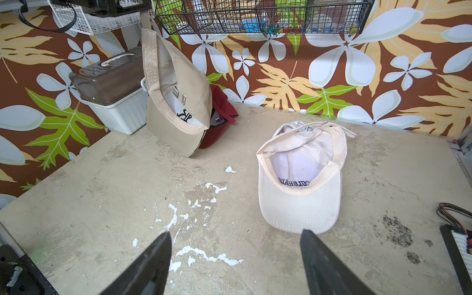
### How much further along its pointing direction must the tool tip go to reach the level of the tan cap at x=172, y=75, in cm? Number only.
36.4

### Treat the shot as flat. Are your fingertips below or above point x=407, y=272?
above

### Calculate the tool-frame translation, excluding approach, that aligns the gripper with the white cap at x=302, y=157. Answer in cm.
right: 18.4, down: 14.1

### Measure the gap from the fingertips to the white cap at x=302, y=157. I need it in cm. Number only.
41.1

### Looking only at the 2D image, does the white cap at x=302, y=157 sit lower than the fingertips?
no

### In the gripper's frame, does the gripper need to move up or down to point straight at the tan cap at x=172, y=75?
up

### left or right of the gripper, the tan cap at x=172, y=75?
left

